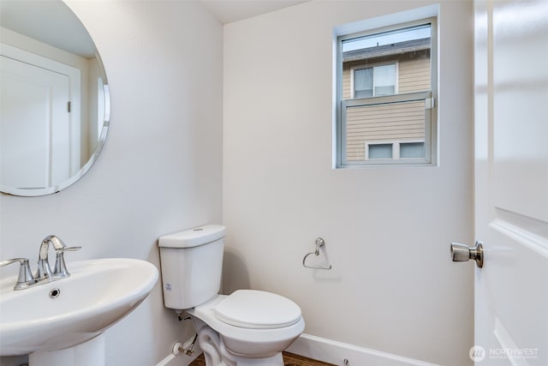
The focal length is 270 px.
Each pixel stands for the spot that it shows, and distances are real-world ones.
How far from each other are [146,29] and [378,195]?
1540 mm

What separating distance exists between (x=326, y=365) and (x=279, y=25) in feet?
7.22

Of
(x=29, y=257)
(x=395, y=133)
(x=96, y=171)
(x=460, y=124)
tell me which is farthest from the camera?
(x=395, y=133)

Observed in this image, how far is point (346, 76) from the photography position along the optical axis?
6.02 feet

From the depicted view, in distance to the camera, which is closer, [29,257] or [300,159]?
[29,257]

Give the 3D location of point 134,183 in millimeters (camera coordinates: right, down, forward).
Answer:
(-679, 0, 1323)

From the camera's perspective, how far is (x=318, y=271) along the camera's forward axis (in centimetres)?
173

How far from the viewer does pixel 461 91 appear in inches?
56.0

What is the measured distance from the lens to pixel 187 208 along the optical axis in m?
1.66

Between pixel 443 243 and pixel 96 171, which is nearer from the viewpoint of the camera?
pixel 96 171

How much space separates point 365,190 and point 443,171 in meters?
0.41

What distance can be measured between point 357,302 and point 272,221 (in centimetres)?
72

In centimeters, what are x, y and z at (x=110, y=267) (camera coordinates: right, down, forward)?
(-62, 32, 104)

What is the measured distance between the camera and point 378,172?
1597mm

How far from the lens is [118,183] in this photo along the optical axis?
49.3 inches

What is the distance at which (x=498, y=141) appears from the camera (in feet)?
1.74

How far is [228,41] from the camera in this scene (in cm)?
200

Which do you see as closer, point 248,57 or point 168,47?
point 168,47

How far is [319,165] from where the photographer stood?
173 cm

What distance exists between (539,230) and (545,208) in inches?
1.6

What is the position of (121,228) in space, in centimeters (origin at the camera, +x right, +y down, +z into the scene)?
(-70, 21, 126)

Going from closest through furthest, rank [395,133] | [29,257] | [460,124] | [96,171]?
[29,257] → [96,171] → [460,124] → [395,133]

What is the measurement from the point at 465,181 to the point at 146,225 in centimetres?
166
